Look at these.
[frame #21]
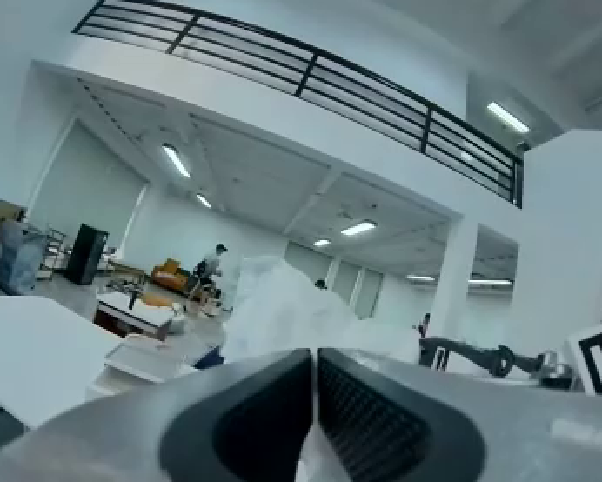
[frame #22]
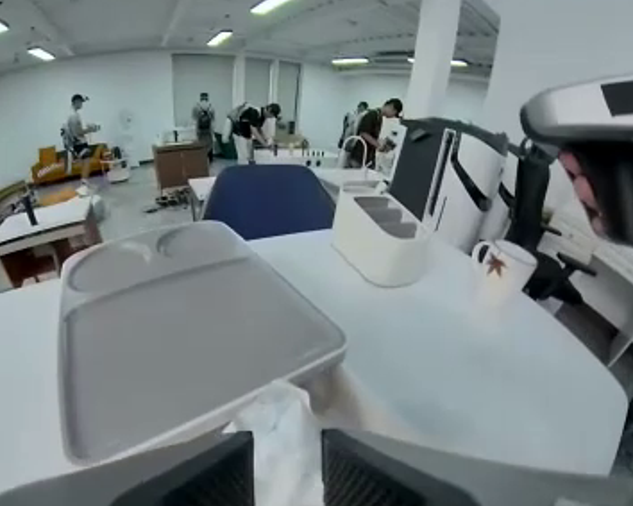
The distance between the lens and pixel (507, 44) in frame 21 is 2.47 m.
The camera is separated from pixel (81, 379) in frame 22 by 0.12 m.
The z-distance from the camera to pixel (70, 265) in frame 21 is 3.77 m.
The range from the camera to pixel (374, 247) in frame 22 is 0.41 m.
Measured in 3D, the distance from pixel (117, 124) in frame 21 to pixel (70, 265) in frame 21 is 2.62 m.
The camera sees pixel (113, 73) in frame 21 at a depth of 2.00 m.
